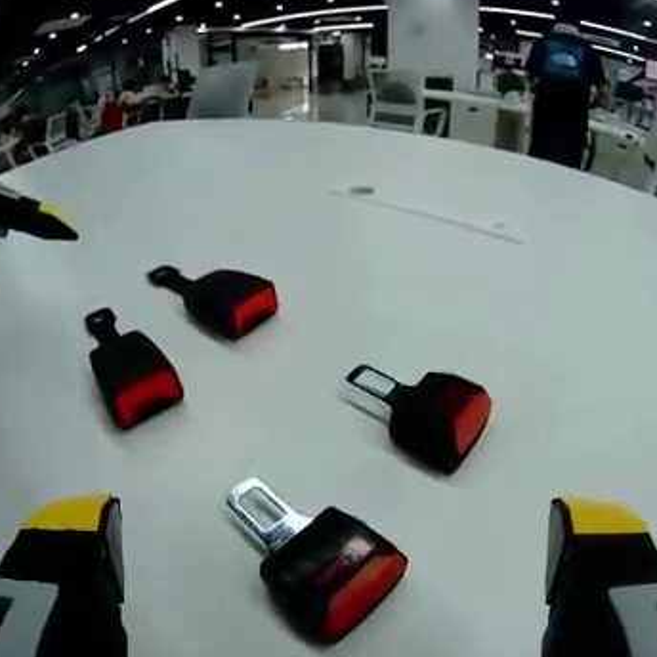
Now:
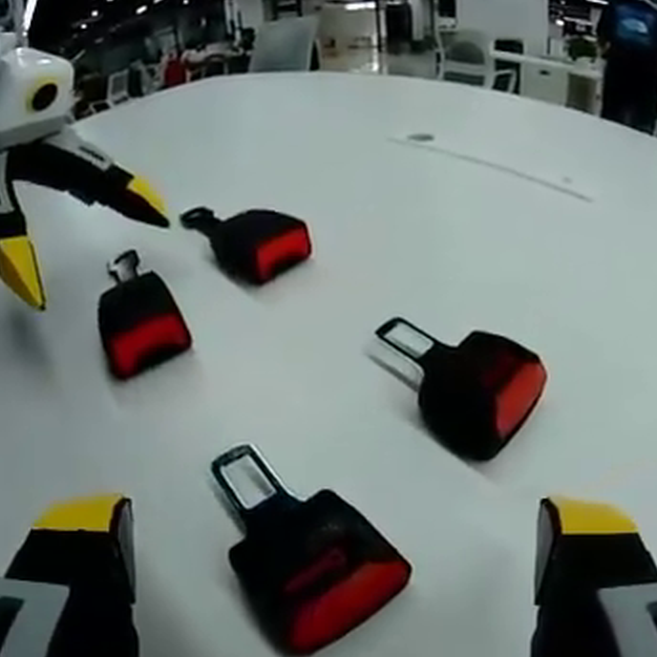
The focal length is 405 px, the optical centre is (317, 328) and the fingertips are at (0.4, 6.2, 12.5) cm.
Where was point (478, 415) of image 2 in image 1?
[441, 439]
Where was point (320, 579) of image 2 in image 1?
[339, 574]
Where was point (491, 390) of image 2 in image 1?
[449, 418]
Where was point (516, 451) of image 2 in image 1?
[472, 466]
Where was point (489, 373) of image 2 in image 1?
[446, 405]
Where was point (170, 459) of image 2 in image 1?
[184, 497]
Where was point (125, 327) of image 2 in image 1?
[122, 383]
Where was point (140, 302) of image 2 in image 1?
[132, 360]
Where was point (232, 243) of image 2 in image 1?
[207, 302]
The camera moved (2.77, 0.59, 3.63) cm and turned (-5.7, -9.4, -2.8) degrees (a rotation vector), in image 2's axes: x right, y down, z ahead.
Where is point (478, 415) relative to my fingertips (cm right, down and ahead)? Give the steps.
In image 1: (441, 439)
Lens distortion: too large to triangulate
Depth ~ 15.6 cm
Right of the camera ~ 6.7 cm
Down from the camera ~ 3.6 cm
From the fingertips = (right, down, depth) - fingertips = (6.7, 3.6, 15.6) - (0.4, 6.2, 12.5) = (6.3, -2.6, 3.1) cm
Would closing now pinch that exact spot? no
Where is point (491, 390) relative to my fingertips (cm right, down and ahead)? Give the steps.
In image 1: (449, 418)
Lens distortion: too large to triangulate
Depth ~ 15.4 cm
Right of the camera ~ 7.2 cm
Down from the camera ~ 2.6 cm
From the fingertips = (right, down, depth) - fingertips = (7.2, 2.6, 15.4) - (0.4, 6.2, 12.5) = (6.8, -3.6, 2.9) cm
Would closing now pinch that exact spot? no
